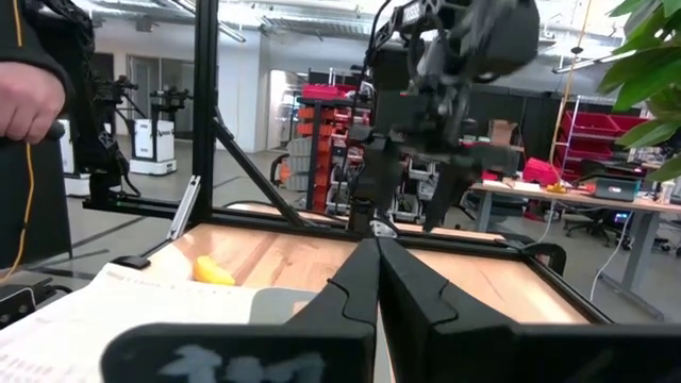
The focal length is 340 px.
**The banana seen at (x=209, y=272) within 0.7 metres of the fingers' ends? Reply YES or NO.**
YES.

